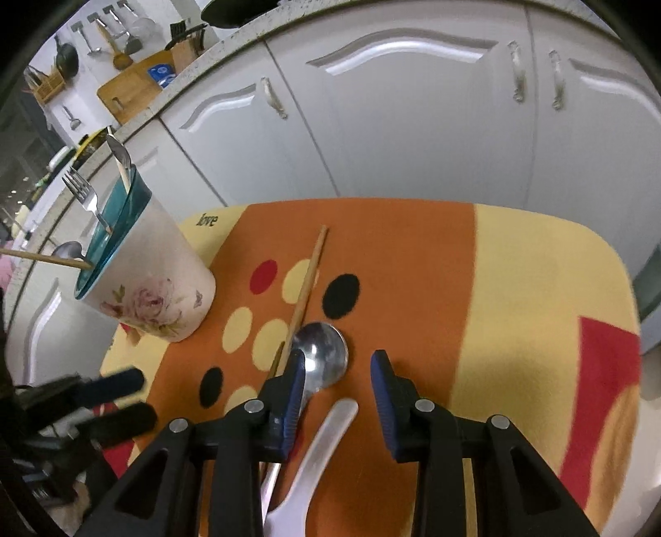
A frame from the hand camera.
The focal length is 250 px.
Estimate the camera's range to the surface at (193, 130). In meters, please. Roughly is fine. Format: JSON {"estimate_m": 0.52}
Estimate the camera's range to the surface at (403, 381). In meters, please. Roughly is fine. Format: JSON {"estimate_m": 0.10}
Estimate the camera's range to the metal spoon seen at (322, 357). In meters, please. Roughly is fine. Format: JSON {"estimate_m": 0.15}
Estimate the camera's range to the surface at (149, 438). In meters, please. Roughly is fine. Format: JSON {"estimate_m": 0.17}
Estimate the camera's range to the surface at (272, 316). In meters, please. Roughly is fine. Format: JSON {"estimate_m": 0.20}
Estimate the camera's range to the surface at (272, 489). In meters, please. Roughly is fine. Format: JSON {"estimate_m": 0.12}
